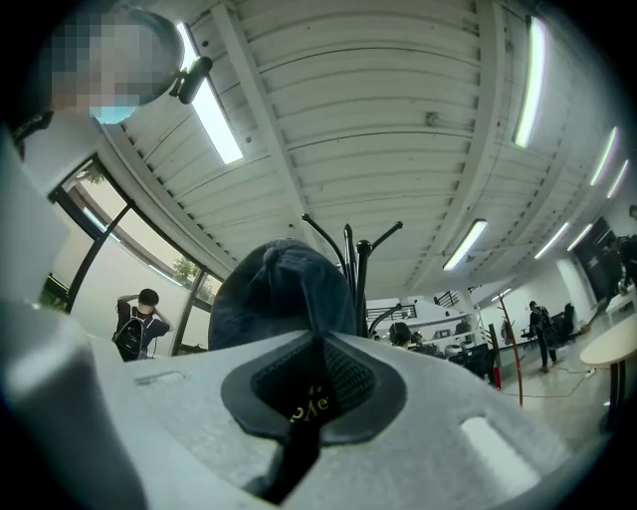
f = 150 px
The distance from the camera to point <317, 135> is 1104 mm.
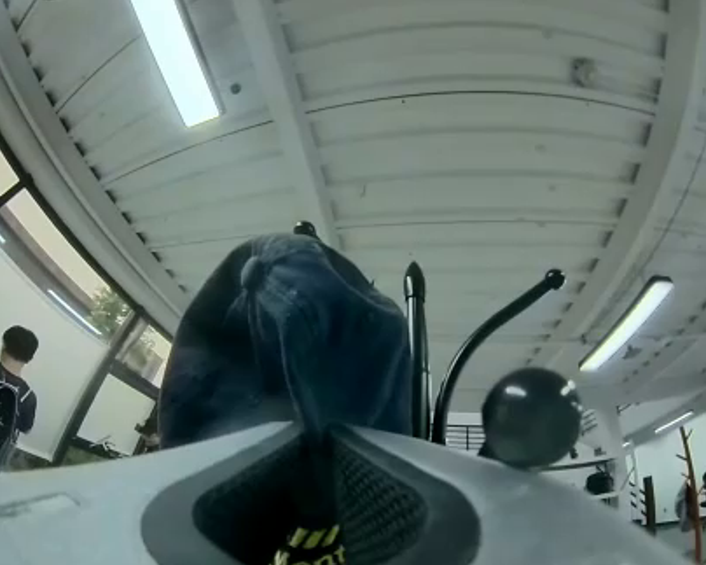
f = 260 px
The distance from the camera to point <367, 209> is 1560 mm.
